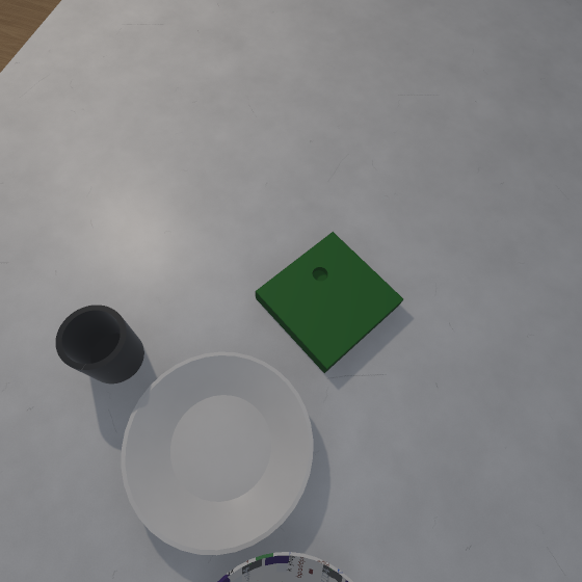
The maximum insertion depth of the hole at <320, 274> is 0.3 in.
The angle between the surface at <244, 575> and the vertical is 39 degrees.
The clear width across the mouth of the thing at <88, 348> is 1.6 in.
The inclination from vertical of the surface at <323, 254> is 90 degrees.
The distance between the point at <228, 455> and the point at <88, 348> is 5.7 in.
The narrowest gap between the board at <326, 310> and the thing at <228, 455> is 1.3 in.
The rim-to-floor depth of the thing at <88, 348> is 2.1 in.
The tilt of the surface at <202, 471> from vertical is 90 degrees.
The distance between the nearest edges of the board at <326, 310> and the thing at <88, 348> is 4.2 in.
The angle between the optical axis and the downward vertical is 24 degrees.
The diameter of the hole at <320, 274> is 0.6 in.
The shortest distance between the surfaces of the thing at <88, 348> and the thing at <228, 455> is 0.9 in.
